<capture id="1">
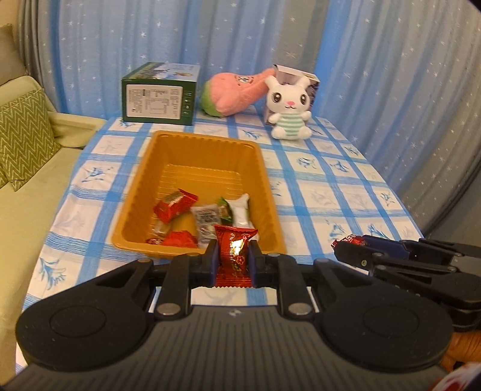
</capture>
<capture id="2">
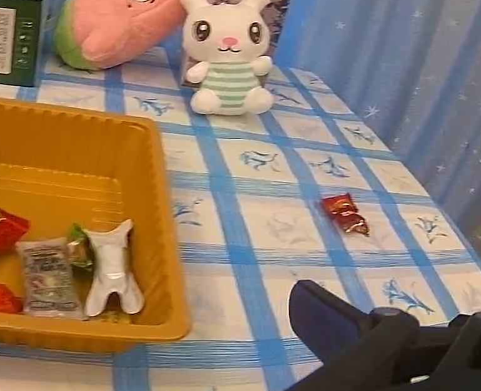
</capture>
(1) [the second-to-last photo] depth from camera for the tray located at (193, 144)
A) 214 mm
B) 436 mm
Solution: B) 436 mm
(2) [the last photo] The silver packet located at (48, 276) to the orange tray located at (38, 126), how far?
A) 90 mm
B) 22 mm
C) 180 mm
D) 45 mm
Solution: C) 180 mm
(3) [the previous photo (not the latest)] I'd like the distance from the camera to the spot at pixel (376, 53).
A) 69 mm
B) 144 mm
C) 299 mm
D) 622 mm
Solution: D) 622 mm
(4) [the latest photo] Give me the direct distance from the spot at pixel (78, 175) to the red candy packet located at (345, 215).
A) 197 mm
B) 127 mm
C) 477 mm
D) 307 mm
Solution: D) 307 mm
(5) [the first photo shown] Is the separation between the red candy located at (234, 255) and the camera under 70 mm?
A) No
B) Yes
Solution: A) No
